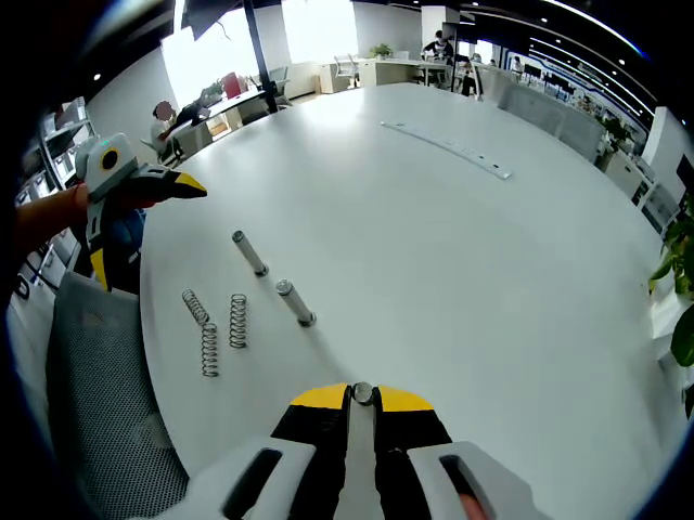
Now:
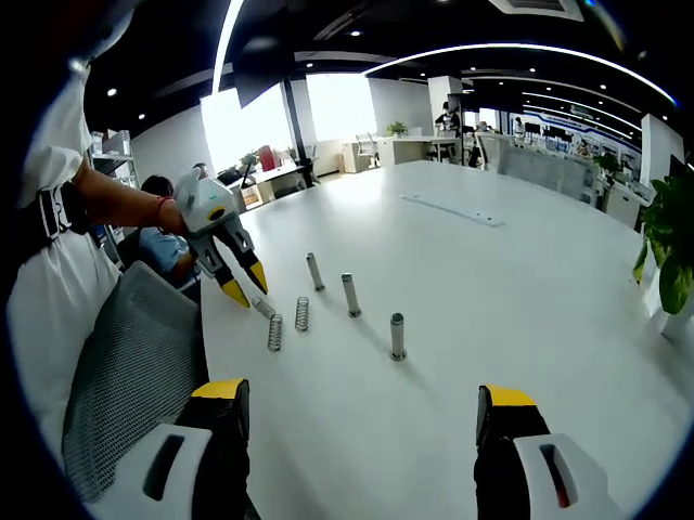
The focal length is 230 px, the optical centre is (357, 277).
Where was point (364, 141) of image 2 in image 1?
[344, 62]
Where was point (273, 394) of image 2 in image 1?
[220, 435]
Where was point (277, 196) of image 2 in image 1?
[244, 123]
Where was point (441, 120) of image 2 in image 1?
[432, 47]
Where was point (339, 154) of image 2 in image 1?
[316, 75]
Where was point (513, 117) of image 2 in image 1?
[512, 55]
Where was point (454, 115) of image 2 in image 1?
[448, 44]
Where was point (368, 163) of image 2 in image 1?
[347, 83]
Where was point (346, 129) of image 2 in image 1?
[324, 51]
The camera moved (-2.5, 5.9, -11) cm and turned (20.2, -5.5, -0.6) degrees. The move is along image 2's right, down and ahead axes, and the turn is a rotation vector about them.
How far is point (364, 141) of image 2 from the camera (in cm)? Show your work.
Match in image 1: (344, 62)
Lens distortion: too large to triangulate
Depth: about 401.3 cm
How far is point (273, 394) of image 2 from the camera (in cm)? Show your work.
Match in image 1: (220, 435)
Lens distortion: too large to triangulate
Depth: about 20.6 cm
